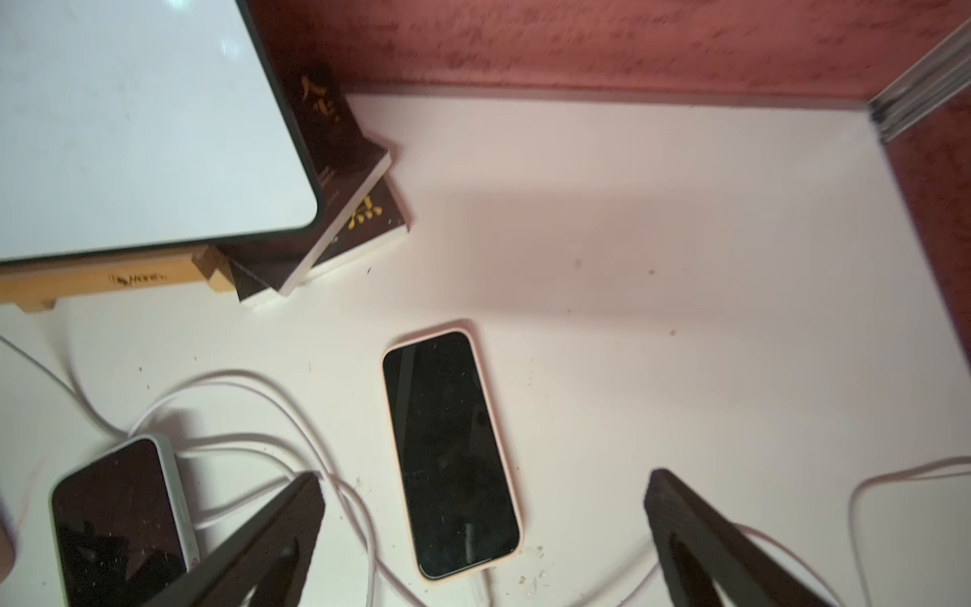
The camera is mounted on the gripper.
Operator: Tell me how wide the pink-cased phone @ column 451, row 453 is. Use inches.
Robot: 2.9 inches
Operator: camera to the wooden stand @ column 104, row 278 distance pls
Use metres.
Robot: 0.241 metres
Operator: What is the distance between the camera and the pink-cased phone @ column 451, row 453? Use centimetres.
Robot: 25.1 centimetres
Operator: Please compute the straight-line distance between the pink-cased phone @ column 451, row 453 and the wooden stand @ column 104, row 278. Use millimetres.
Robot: 273 millimetres
